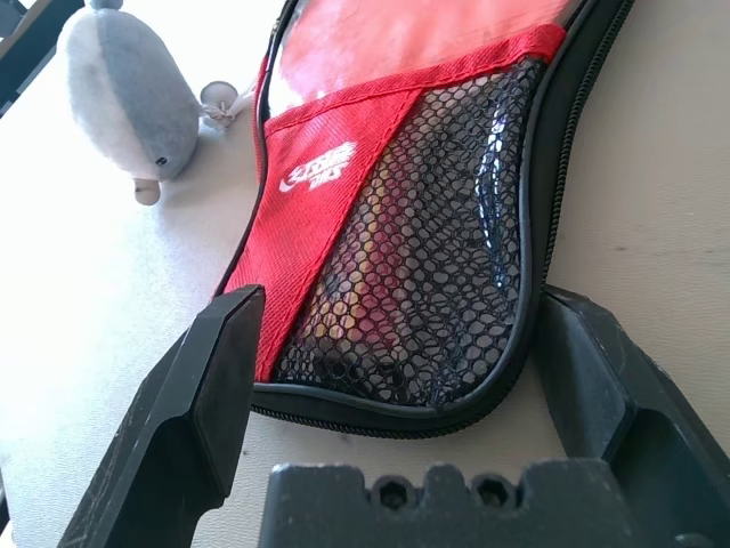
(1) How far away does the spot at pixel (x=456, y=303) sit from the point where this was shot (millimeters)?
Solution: 116 mm
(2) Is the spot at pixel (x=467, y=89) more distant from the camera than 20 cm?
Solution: no
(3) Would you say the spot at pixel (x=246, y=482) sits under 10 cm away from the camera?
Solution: no
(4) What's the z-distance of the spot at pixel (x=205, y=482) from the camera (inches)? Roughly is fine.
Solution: 3 in
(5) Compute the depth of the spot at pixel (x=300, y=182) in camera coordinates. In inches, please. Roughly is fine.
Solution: 7 in
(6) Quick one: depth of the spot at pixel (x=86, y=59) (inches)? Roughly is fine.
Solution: 8 in
